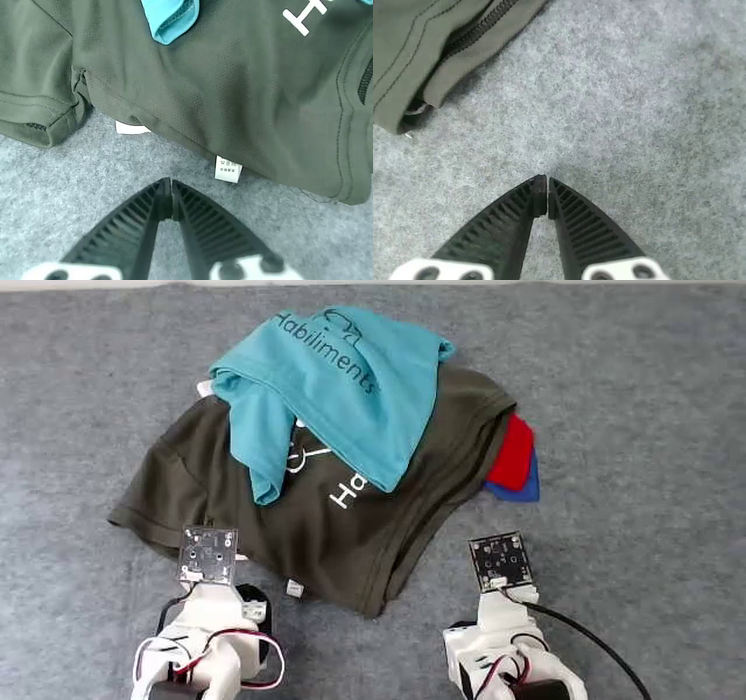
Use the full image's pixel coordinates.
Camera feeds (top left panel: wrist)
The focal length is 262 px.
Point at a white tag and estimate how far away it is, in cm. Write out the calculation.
Location: (228, 169)
Opposite edges: (215, 167), (240, 173)
Apparent span = √((240 − 215)² + (173 − 167)²) = 26 px
True span ≈ 1.6 cm
Distance = focal length × true span ÷ apparent span = 262 × 1.6 ÷ 26 = 16.1 cm
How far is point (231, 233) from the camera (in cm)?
9.3
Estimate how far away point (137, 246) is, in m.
0.09
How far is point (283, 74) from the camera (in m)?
0.15
